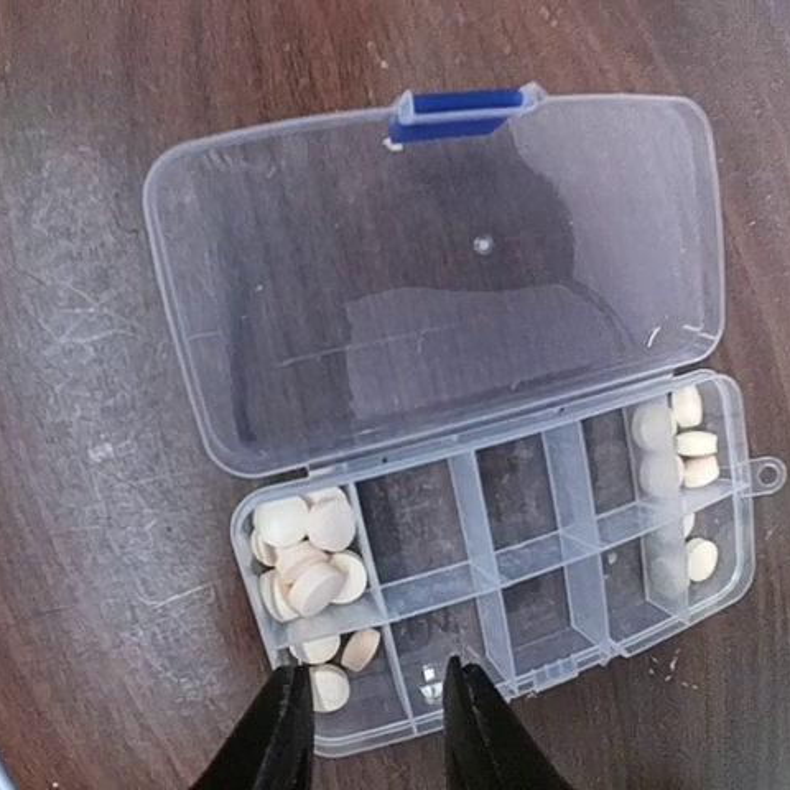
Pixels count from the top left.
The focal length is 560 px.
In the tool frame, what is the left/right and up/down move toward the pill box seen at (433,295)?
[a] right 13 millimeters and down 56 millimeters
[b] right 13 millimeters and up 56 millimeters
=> [b]
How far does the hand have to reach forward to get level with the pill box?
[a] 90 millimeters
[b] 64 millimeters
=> [b]
